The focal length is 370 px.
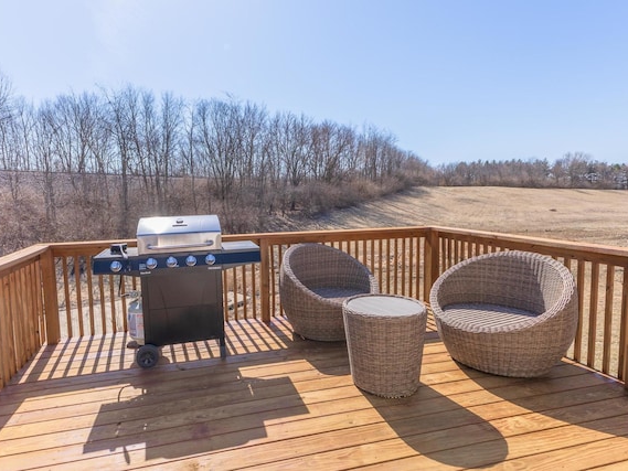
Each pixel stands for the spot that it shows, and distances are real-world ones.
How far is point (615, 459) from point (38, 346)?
3.83 metres

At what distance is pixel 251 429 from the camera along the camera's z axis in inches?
75.6

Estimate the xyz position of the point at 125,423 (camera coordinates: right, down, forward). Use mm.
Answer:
(-1030, 1022, 1983)

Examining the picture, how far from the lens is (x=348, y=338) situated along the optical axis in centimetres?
239

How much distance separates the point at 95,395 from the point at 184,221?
49.0 inches

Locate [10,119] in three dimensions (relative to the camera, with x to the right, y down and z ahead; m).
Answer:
(-8.07, -3.09, 9.58)

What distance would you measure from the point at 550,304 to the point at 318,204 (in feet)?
45.4

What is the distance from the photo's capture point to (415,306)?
7.84ft

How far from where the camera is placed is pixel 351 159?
19.3 m

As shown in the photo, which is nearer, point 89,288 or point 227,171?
point 89,288

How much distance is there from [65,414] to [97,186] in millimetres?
10067

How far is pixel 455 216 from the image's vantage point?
1851cm

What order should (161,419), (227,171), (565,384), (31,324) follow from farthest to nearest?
(227,171) > (31,324) > (565,384) > (161,419)

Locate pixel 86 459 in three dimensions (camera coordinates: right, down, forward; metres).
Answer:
(-1.05, 1.04, 1.68)

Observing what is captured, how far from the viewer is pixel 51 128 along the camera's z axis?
10124mm

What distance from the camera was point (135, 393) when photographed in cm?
232

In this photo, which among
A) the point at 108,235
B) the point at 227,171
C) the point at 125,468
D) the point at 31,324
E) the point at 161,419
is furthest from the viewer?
the point at 227,171

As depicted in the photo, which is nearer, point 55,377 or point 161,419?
point 161,419

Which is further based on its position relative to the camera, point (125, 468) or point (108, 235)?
point (108, 235)

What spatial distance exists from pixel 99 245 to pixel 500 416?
319cm

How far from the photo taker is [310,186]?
16.2 m

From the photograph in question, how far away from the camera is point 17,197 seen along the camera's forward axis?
31.2 feet

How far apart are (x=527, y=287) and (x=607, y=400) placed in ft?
2.83
